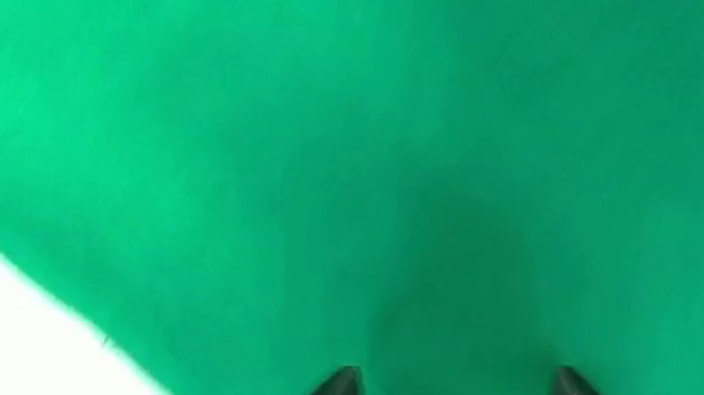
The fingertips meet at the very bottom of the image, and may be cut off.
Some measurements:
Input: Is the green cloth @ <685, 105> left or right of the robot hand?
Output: From what I can see, right.
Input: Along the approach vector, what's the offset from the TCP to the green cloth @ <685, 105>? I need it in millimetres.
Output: The green cloth @ <685, 105> is 22 millimetres ahead.
